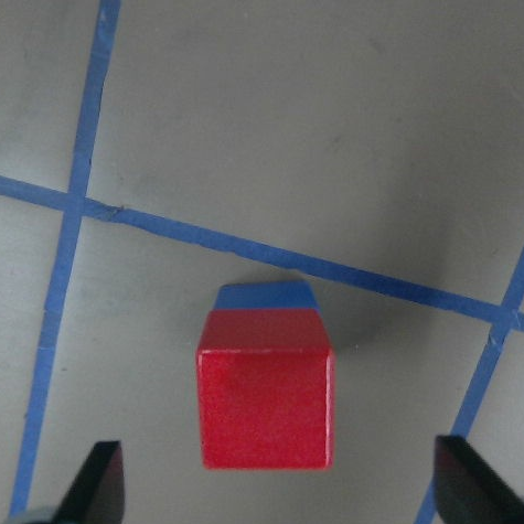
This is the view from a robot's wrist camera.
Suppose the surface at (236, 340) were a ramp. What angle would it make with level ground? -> about 89°
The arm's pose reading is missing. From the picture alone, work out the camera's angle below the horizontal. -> about 78°
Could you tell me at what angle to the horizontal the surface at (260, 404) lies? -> about 7°
